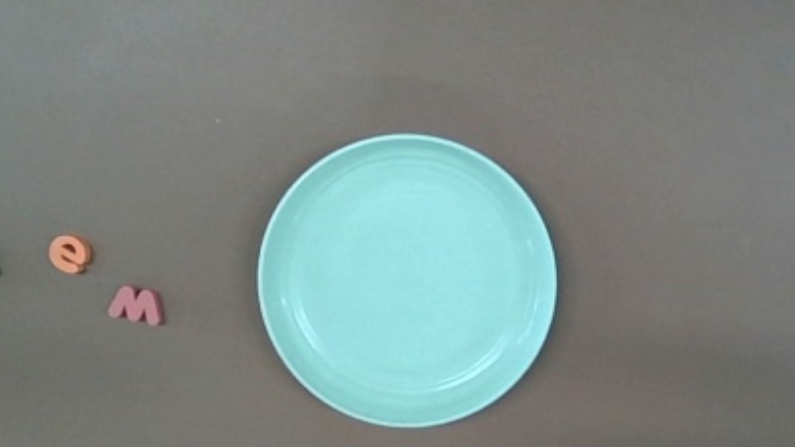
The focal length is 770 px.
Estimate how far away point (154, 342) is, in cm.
55.0
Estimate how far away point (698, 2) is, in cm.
50.2
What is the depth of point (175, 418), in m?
0.56
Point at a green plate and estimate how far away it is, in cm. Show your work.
Location: (406, 281)
Edges: (257, 281), (557, 281)
Span in pixels = 557 − 257 = 300 px
Physical span ≈ 20.1 cm
Distance from the camera = focal length × physical span ÷ span in pixels = 770 × 20.1 ÷ 300 = 51.6 cm
